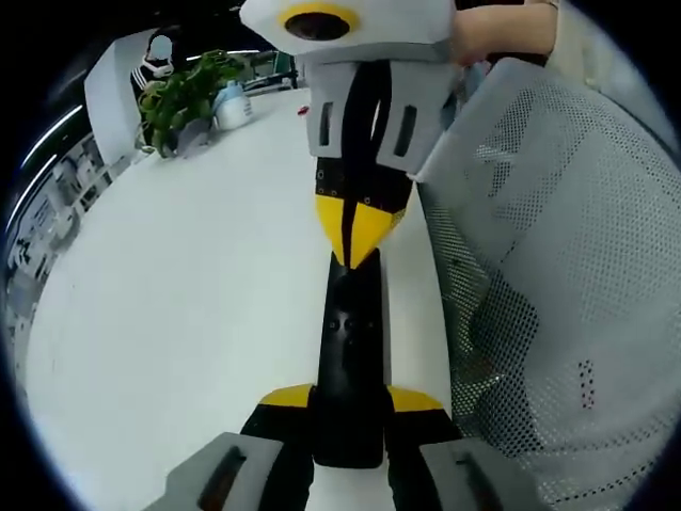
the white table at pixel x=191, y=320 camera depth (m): 0.153
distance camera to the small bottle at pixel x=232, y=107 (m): 0.473
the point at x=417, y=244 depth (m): 0.195
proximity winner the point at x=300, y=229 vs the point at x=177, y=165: point at x=300, y=229
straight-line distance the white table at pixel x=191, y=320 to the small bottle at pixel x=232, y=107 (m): 0.594
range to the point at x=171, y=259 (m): 0.201
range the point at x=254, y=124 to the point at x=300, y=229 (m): 0.529
